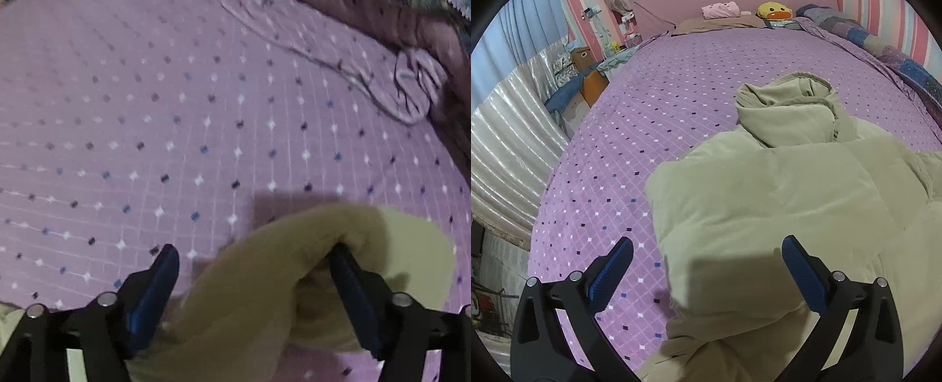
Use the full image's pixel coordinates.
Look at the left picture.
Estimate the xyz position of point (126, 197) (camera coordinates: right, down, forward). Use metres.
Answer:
(-0.107, 0.008, 0.247)

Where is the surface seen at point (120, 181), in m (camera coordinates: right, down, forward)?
(-0.117, -0.009, 0.254)

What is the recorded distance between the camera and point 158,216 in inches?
9.40

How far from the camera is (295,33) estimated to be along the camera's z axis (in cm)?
31.7

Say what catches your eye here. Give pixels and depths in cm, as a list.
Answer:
- striped quilt (448, 11): 16.4 cm

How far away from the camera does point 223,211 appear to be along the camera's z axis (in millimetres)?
239

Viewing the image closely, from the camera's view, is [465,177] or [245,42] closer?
[465,177]

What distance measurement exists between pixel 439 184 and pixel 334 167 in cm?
13.4

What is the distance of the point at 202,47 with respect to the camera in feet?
1.071

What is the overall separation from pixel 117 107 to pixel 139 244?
17.0 cm

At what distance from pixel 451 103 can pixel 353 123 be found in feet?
0.473

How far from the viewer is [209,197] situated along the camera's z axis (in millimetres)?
245

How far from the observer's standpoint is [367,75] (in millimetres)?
279

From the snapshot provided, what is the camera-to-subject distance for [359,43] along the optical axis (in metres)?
0.295

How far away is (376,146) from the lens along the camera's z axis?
0.852ft

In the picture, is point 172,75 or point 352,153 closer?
point 352,153

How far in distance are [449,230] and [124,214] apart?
0.339 meters
